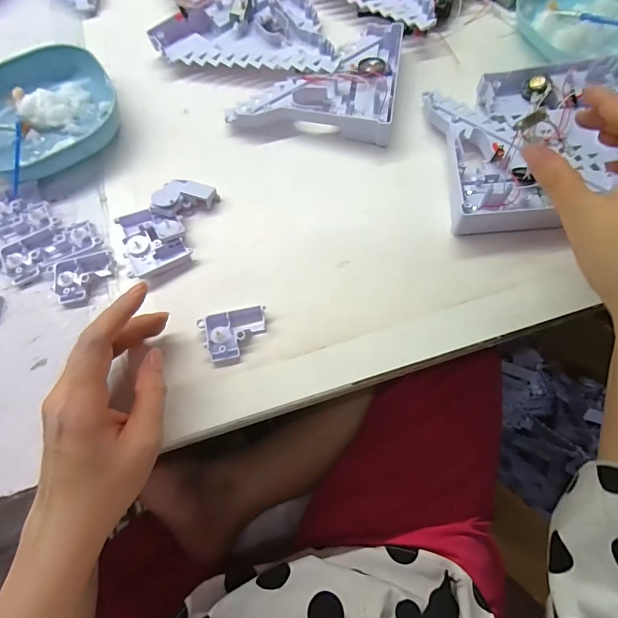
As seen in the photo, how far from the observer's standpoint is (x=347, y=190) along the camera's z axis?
356 mm

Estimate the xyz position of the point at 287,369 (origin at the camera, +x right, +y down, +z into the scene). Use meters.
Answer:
(-0.016, 0.045, 0.290)

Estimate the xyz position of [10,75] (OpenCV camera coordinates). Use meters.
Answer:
(-0.289, -0.227, 0.376)

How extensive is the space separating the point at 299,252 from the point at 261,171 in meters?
0.094

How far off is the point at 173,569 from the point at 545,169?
0.504 metres

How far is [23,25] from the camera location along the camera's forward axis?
452 millimetres

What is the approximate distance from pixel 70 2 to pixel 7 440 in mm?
476

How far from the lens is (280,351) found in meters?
0.295

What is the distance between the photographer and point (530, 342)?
2.644ft

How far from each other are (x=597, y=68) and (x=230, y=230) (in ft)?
1.216

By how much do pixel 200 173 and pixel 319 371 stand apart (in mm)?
220

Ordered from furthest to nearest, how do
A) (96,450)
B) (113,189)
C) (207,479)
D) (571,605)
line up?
(207,479) > (113,189) > (571,605) > (96,450)

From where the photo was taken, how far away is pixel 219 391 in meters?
0.284

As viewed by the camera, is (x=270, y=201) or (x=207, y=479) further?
(x=207, y=479)

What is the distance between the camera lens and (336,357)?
0.292m

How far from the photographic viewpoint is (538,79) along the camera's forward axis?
35.6 cm

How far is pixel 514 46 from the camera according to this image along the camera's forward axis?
0.410m

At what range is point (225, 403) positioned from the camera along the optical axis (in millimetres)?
281

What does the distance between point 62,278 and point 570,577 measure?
45.4cm

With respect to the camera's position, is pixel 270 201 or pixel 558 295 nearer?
pixel 558 295

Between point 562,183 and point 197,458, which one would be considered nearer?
point 562,183

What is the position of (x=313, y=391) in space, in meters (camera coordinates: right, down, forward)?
(0.003, 0.060, 0.283)

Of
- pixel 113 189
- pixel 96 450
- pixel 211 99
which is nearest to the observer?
pixel 96 450
